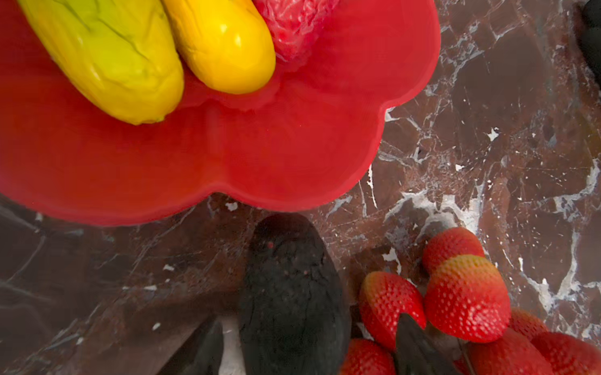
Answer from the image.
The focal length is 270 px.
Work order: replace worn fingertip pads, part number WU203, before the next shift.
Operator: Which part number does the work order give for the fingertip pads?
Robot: The part number for the fingertip pads is WU203.
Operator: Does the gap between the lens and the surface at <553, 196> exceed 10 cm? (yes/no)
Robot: yes
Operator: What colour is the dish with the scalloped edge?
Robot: Red
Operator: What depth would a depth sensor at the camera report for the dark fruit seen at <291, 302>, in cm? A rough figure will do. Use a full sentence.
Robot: As far as I can tell, the dark fruit seen at <291, 302> is 11 cm from the camera.
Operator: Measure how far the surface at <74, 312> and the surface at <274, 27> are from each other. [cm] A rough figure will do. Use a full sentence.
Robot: Taking depth into account, the surface at <74, 312> and the surface at <274, 27> are 16 cm apart.
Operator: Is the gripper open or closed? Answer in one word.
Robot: Open
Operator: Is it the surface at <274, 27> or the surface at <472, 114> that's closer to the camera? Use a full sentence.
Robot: Measured from the camera, the closer of the surface at <274, 27> and the surface at <472, 114> is the surface at <274, 27>.
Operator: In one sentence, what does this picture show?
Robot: Fruit-like objects are on and around a scalloped dish on a marbled surface, with dark gripper fingertips at the bottom edge.
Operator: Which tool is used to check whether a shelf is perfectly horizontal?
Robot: A spirit level
